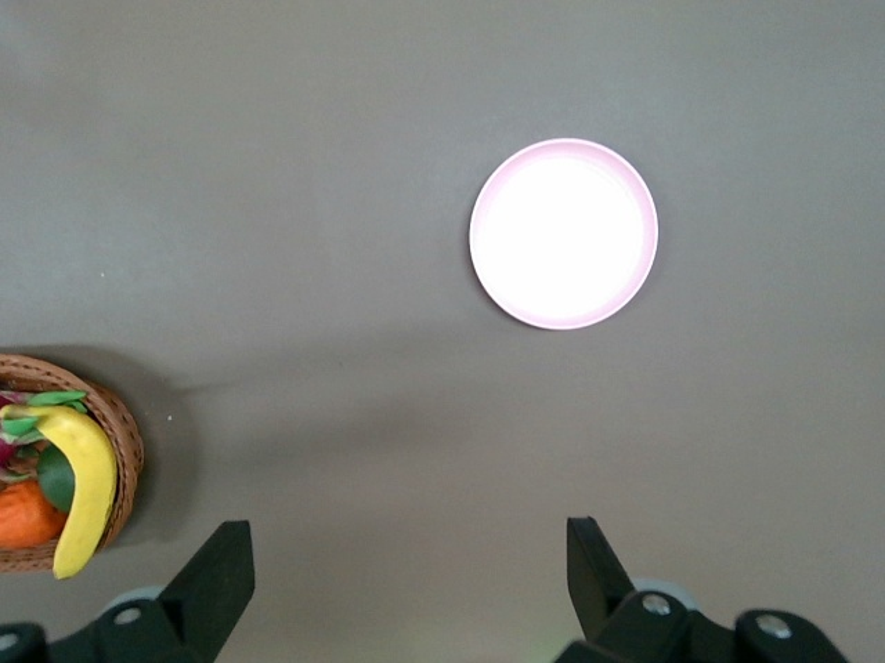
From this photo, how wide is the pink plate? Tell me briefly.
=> Around 0.197 m, I'd say.
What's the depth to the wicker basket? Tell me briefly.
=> About 0.548 m from the camera.
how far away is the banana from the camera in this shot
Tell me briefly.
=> Estimated at 0.519 m.
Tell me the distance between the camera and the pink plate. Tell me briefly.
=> 0.575 m, roughly.
